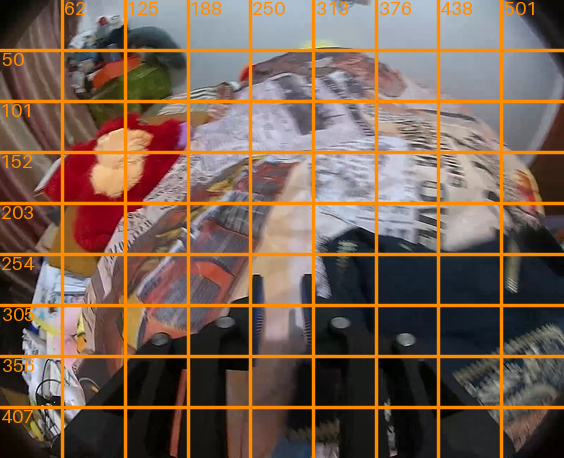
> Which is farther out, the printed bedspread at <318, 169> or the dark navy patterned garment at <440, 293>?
the printed bedspread
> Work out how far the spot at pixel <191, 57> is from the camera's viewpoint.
37.5 in
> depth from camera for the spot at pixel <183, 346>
2.7 in
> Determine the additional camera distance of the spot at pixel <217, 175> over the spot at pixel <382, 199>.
1.7 in
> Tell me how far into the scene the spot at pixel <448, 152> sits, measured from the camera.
9.1 in
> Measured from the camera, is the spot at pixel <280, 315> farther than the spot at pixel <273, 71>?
no
